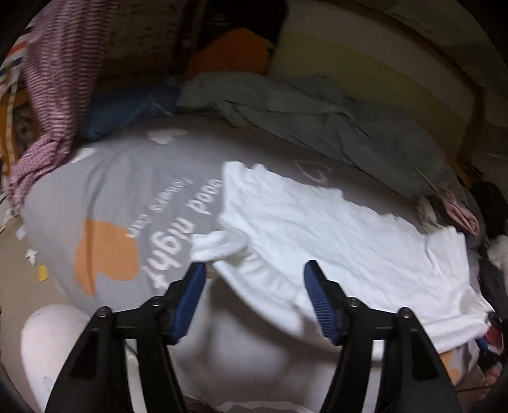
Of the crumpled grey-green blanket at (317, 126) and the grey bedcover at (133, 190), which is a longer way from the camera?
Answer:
The crumpled grey-green blanket.
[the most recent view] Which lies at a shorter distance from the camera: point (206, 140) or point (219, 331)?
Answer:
point (219, 331)
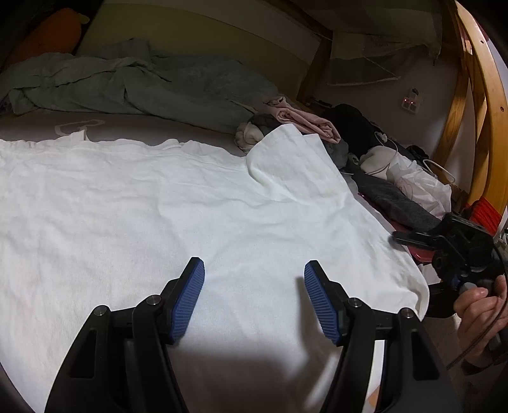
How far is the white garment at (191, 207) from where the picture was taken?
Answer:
Roughly 152 millimetres from the viewpoint.
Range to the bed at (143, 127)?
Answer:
Looks like 321 millimetres.
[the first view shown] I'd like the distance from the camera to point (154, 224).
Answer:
The camera is 231 millimetres from point (154, 224).
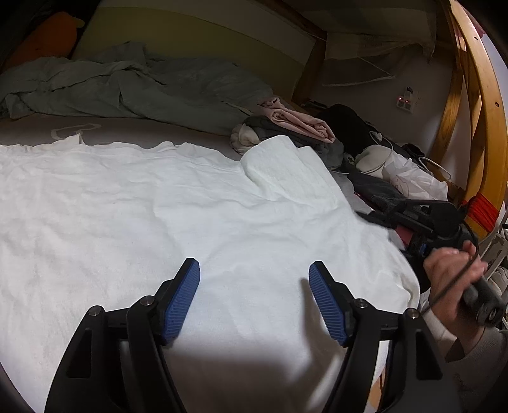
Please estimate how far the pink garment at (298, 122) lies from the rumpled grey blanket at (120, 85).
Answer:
Somewhere around 494 millimetres.
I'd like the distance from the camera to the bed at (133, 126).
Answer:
The depth is 337 millimetres.
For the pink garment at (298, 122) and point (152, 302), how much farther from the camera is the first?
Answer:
Roughly 270 millimetres.
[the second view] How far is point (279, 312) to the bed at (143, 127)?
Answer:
Estimated: 395 millimetres.
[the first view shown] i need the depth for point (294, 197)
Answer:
Point (294, 197) sits about 340 millimetres away.
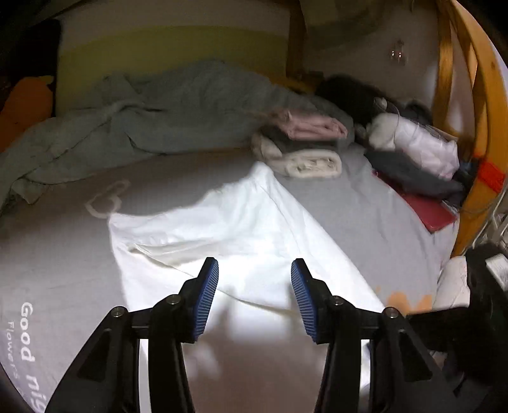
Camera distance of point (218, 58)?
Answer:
Close to 824 millimetres.
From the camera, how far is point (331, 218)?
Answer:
298 millimetres, roughly.
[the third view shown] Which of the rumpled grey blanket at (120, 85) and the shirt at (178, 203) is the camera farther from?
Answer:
The rumpled grey blanket is further away.
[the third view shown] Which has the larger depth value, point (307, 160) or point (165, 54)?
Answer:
Farther: point (165, 54)
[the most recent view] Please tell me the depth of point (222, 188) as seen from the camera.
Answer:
About 332 millimetres.
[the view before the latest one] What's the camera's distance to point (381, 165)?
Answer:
I'd say 466 millimetres.
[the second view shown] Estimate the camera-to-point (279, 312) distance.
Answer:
Close to 101 millimetres.
